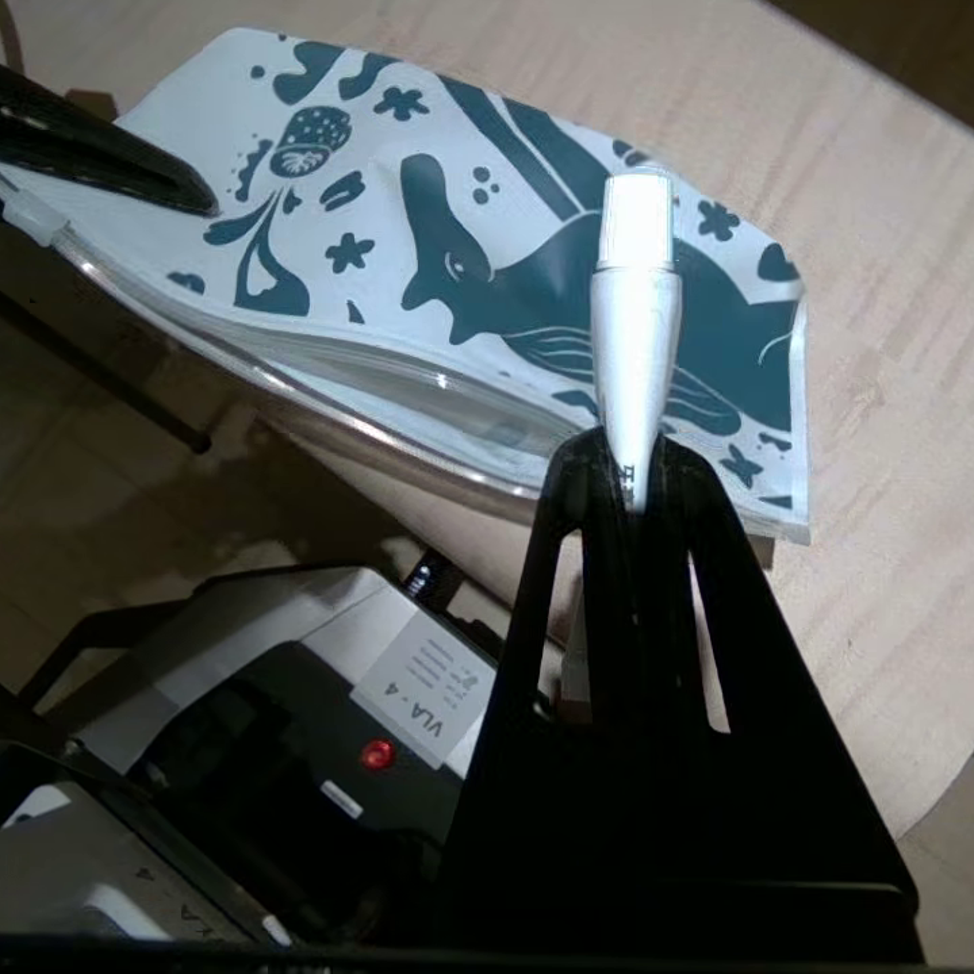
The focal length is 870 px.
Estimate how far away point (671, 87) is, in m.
0.291
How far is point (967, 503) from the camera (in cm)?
26.8
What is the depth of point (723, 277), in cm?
24.8
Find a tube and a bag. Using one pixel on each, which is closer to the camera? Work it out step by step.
Tube: pixel (636, 299), depth: about 11.2 cm
Bag: pixel (443, 257), depth: about 22.2 cm
Comparison: 11.2 < 22.2
Answer: tube
